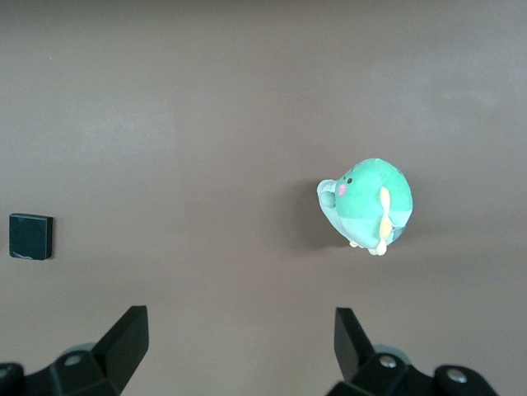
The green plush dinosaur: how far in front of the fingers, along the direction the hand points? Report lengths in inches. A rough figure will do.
roughly 10 inches
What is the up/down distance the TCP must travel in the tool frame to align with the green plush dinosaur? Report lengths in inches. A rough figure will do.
1 inch up
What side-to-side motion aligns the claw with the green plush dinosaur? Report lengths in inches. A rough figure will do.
6 inches right
